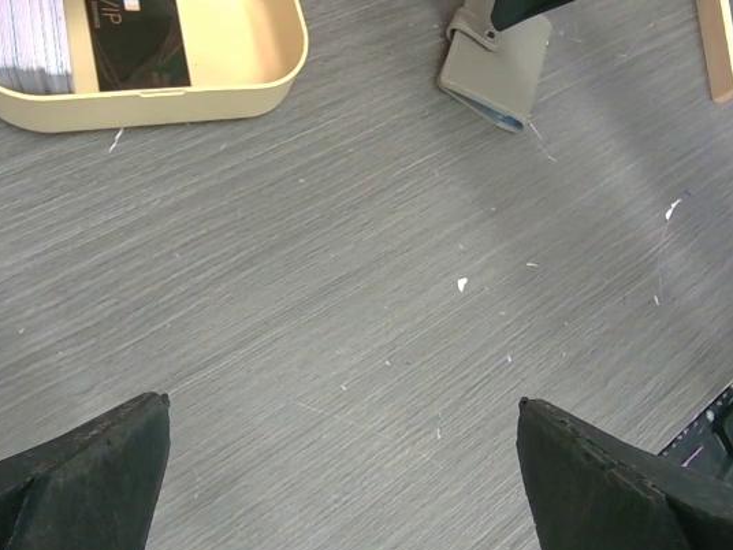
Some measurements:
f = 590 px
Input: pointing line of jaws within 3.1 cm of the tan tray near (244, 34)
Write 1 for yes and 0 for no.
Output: 0
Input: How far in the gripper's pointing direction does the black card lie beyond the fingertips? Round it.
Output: 27 cm
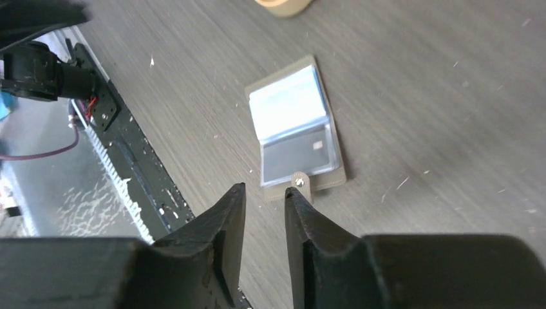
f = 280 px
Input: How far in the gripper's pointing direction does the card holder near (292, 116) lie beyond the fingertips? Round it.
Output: 17 cm
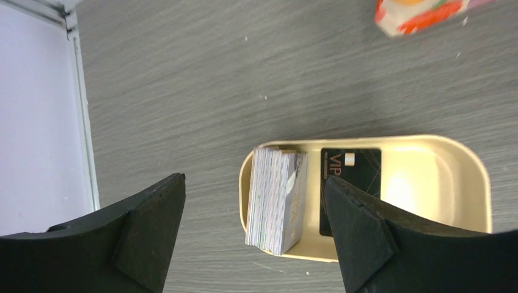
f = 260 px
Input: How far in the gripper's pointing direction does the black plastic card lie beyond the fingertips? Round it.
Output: 6 cm
